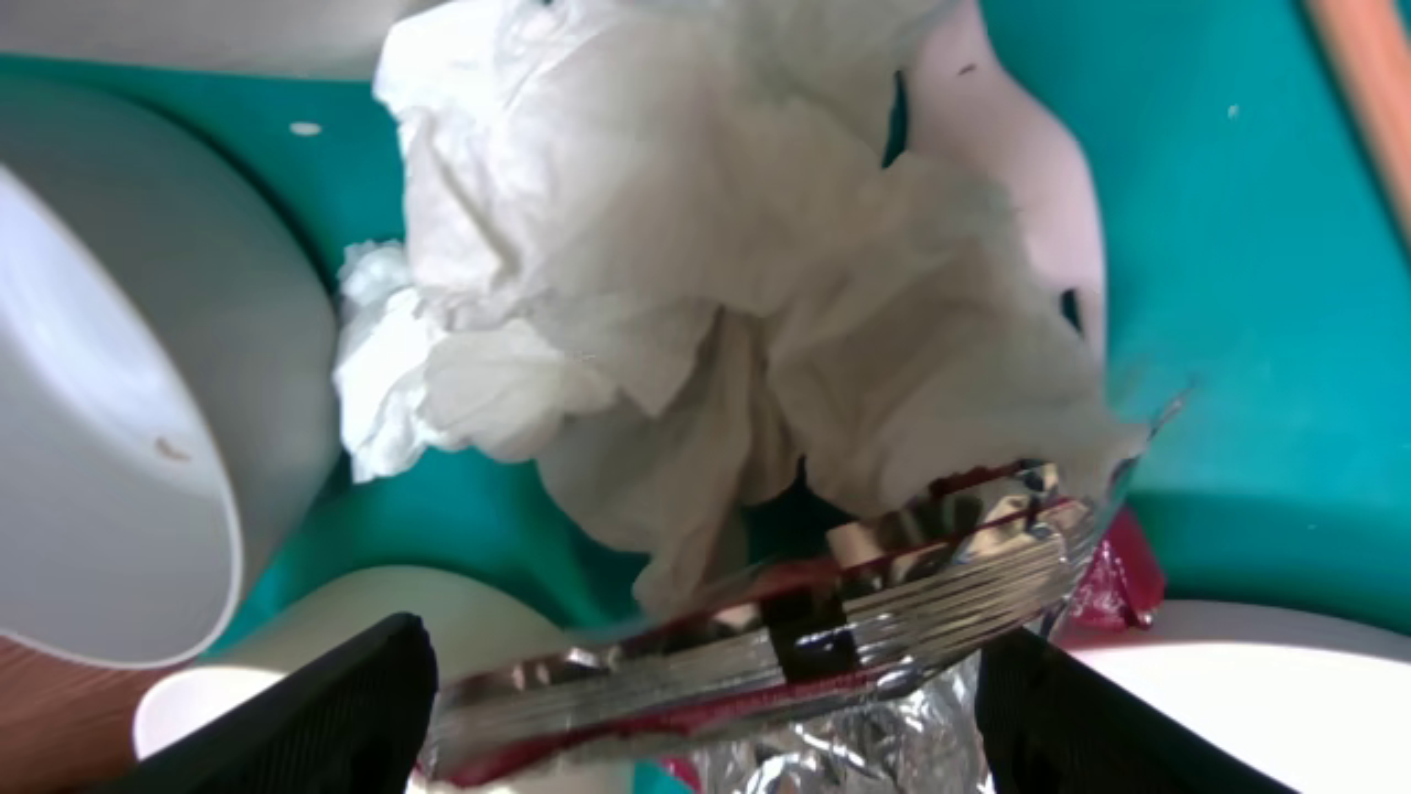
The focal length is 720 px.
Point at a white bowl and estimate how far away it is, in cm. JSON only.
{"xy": [168, 431], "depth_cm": 17.7}
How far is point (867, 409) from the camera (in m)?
0.100
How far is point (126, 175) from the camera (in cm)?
10.9
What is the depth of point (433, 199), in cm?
8.8
